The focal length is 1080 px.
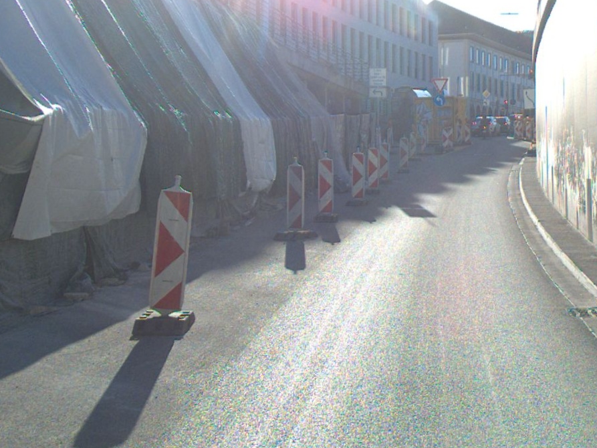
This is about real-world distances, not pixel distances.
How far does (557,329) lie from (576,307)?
1.37 m

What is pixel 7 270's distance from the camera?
1062 centimetres

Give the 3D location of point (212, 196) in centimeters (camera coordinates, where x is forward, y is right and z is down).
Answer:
(1773, -138, -44)

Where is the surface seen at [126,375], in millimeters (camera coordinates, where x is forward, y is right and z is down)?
(7887, -1200, 1014)

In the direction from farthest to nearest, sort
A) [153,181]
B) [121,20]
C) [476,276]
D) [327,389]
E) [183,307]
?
1. [121,20]
2. [153,181]
3. [476,276]
4. [183,307]
5. [327,389]

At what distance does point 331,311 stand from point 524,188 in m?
19.7

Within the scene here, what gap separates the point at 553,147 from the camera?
2472 centimetres

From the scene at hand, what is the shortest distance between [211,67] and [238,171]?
2483 millimetres

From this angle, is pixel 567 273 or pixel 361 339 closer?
pixel 361 339

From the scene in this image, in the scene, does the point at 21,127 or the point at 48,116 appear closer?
the point at 21,127

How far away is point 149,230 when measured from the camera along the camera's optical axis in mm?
15246

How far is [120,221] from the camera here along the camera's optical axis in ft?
45.5

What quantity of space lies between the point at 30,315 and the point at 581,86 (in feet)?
33.8

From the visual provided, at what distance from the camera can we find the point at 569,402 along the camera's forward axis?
270 inches

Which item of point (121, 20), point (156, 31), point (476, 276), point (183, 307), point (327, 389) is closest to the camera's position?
point (327, 389)

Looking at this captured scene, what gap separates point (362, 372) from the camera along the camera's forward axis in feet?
25.9

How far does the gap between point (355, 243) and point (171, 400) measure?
10338 millimetres

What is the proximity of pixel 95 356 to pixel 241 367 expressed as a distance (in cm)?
123

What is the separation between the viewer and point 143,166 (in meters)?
13.9

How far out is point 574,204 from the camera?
19396mm

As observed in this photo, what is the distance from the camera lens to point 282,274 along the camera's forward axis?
1374 cm

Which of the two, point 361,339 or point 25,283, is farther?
point 25,283

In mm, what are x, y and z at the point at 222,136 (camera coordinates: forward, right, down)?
(19013, -1317, -1453)
